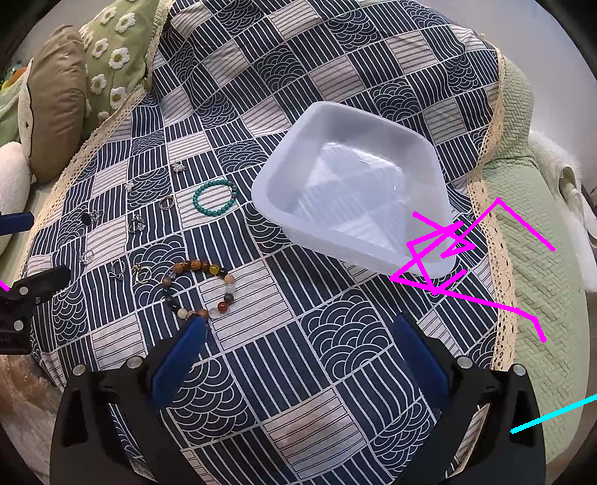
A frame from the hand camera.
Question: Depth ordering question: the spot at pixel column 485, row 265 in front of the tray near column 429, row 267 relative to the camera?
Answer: Nope.

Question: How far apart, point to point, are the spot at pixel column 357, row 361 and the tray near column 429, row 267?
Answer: I get 0.111 metres.

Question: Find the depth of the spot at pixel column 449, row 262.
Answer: 0.187 metres.

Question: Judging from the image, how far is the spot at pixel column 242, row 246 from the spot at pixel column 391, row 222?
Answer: Looks like 0.197 metres.

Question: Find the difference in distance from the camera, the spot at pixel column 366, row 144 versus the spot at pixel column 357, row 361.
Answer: About 0.168 metres further away.

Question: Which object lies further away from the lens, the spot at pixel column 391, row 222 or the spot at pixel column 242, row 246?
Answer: My answer is the spot at pixel column 391, row 222.

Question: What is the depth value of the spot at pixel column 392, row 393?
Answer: 0.178 metres, roughly.

